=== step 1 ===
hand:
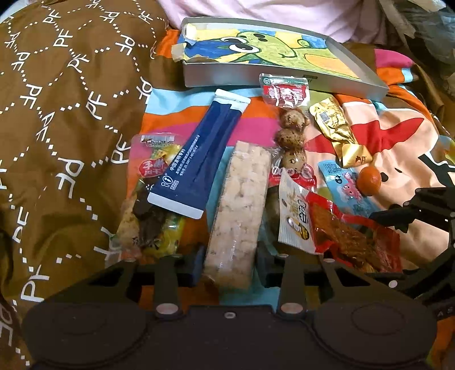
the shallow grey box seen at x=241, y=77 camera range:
23.4cm.
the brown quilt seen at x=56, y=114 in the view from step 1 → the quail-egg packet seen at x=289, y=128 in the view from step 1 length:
24.7cm.
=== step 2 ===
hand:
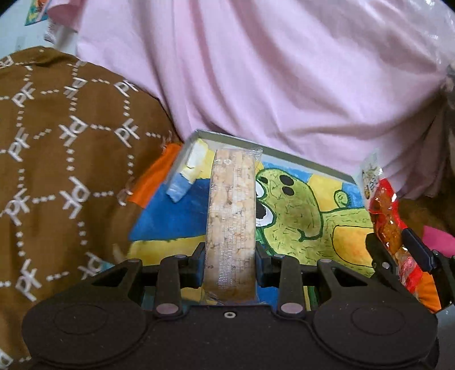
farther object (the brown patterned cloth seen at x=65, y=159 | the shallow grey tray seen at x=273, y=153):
The shallow grey tray.
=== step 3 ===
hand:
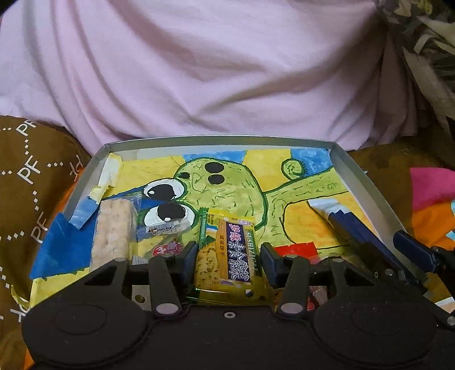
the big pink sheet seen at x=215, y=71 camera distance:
24.8cm.
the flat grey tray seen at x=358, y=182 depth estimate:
24.5cm.
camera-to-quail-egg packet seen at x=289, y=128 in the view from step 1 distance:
22.9cm.
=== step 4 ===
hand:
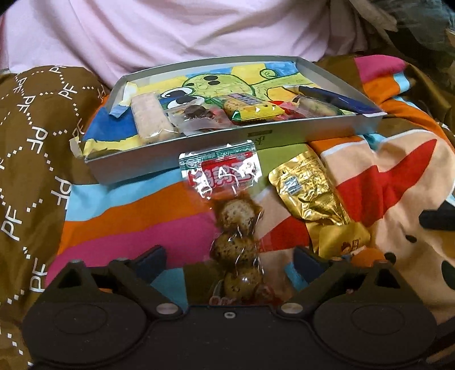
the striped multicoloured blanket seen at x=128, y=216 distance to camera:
17.7cm.
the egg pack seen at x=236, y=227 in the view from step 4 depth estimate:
15.7cm.
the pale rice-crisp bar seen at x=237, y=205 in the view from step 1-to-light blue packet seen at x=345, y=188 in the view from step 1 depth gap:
6.9cm.
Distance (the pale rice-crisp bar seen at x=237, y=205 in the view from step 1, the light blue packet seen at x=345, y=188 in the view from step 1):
14.6cm.
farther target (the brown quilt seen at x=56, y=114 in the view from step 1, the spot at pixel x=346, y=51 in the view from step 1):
The spot at pixel x=346, y=51 in the view from step 1.
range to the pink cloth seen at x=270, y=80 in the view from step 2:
29.1cm.
